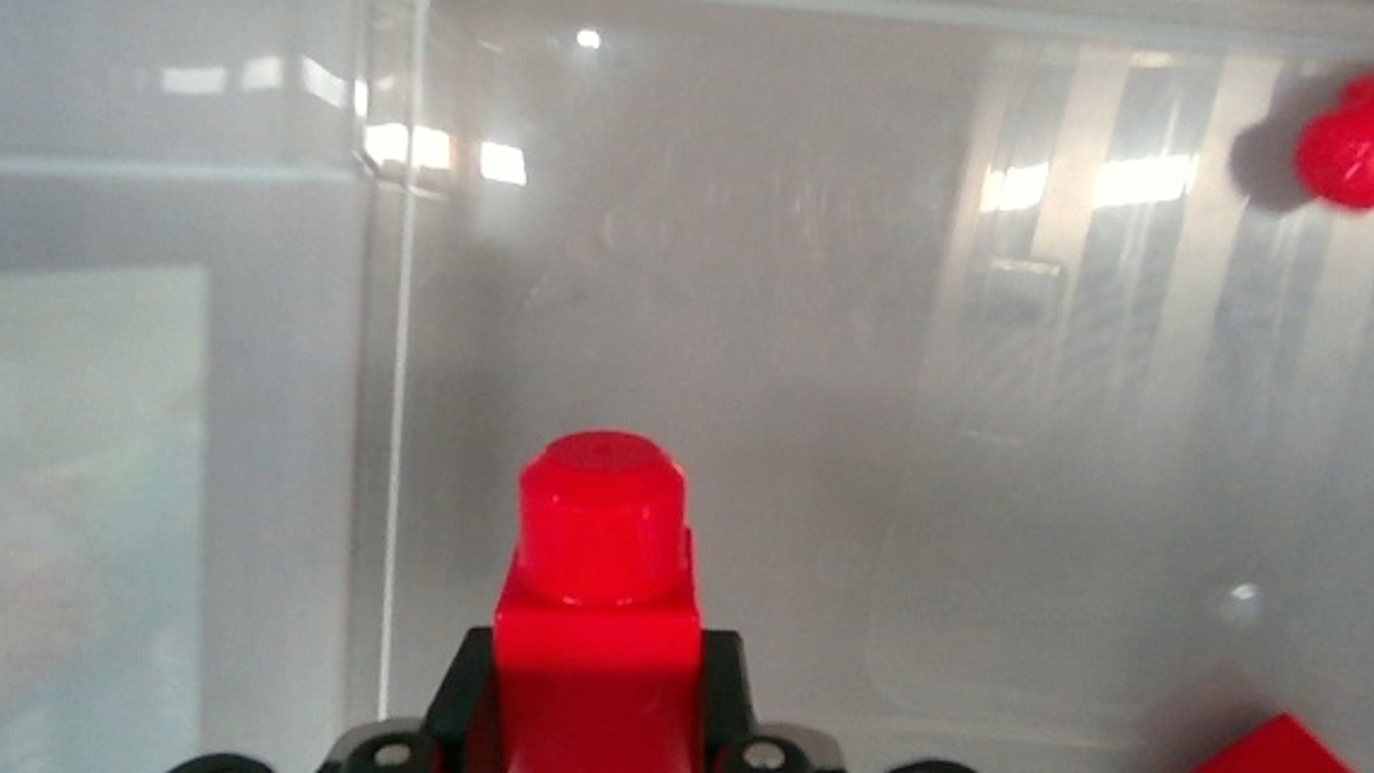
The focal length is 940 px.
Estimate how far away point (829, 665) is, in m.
0.275
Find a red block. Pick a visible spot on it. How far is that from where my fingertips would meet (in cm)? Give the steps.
Where the fingertips would meet: pixel (600, 721), depth ≈ 16.4 cm
Red block: pixel (597, 626), depth ≈ 13.5 cm
Forward = object depth - fingertip depth = 13.5 - 16.4 = -2.9 cm
Right of the fingertips ≈ 0.1 cm
Down from the fingertips ≈ -2.5 cm
Straight-line distance = sqrt(forward^2 + right^2 + down^2) = sqrt((-2.9)^2 + 0.1^2 + (-2.5)^2) = 3.8 cm
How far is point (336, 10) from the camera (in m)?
0.256
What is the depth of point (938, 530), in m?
0.265
